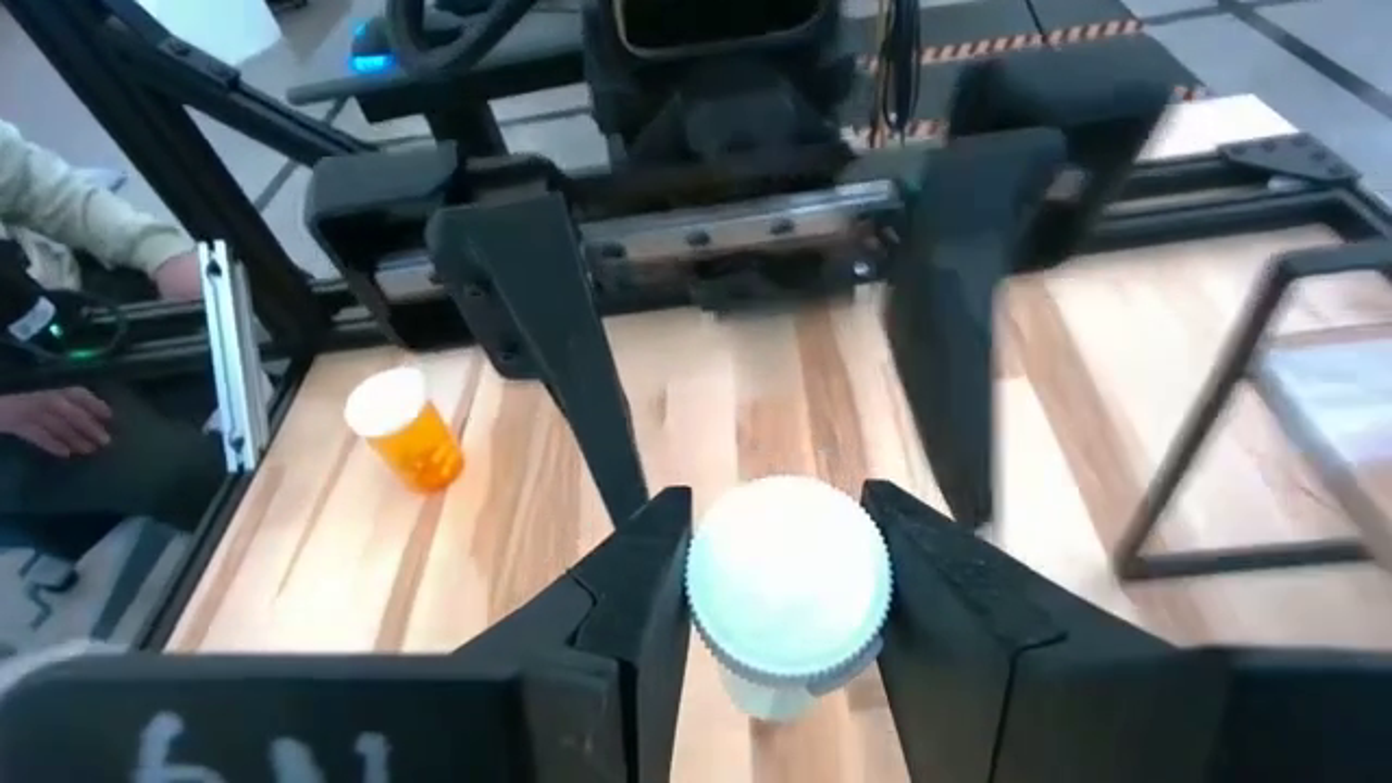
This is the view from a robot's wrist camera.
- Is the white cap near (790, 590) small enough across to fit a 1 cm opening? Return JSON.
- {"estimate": false}
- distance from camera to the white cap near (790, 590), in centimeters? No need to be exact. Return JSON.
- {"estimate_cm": 8}
